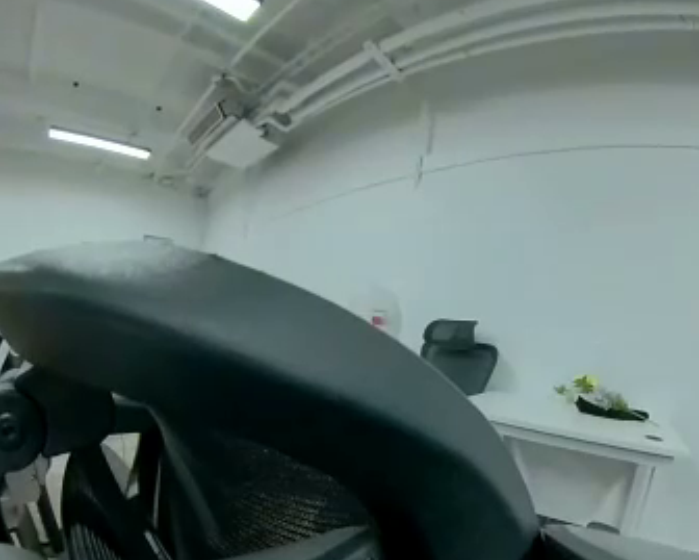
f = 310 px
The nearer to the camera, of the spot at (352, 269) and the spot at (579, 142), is the spot at (579, 142).
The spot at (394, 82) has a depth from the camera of 3.0 meters.
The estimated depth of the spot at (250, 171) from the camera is 4.8 meters.
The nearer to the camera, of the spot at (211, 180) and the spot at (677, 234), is the spot at (677, 234).
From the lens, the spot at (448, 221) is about 2.1 meters away.
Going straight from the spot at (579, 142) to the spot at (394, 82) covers 1.9 meters.
